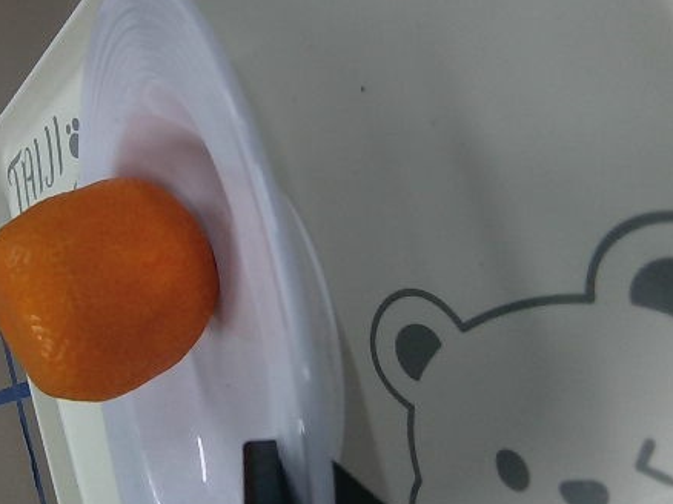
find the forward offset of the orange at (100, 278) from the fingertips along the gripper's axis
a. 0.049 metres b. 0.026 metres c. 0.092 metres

a

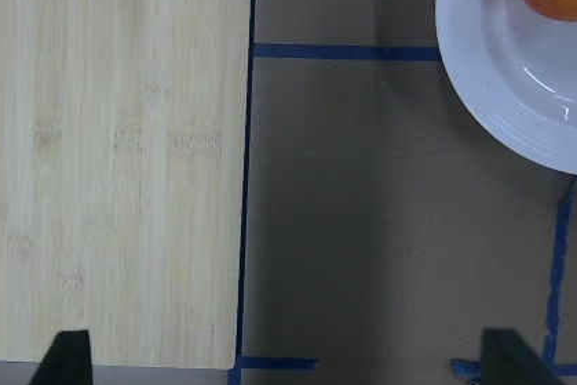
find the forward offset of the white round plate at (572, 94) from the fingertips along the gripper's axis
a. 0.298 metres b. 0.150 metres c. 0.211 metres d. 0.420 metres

a

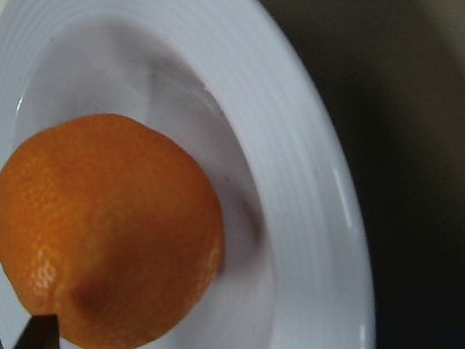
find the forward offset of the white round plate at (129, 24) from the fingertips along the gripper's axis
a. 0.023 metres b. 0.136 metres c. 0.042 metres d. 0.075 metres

a

